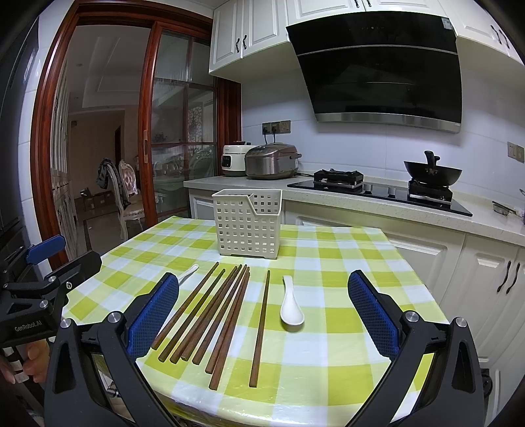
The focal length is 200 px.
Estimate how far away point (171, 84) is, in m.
1.16
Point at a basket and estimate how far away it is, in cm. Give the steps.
Position in the image: (246, 215)
Edges: (215, 223), (280, 224)
Span in pixels = sqrt((280 - 215)**2 + (224 - 223)**2) = 65 px
Actual span ~ 14.7 cm
Distance = focal length * actual span / span in pixels = 200 * 14.7 / 65 = 45.2 cm
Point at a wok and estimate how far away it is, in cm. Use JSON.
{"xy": [434, 175], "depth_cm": 57.7}
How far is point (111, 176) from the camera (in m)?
1.78
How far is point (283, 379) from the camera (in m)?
0.18
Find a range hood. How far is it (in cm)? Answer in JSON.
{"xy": [370, 67], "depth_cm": 70.7}
